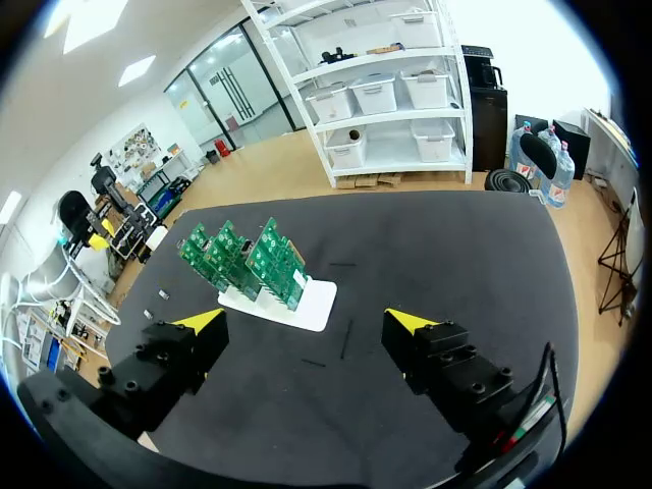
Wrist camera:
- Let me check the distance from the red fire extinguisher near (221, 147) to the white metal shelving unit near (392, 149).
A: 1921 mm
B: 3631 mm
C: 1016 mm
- B
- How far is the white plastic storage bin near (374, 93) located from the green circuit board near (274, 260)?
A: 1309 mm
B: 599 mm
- A
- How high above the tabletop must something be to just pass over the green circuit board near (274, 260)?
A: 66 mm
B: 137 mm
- B
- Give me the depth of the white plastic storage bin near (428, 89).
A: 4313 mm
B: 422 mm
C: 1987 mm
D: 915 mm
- D
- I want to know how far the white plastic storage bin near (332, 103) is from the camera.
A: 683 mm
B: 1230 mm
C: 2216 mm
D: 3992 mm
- B
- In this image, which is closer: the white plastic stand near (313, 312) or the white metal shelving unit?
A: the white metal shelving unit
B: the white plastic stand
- B
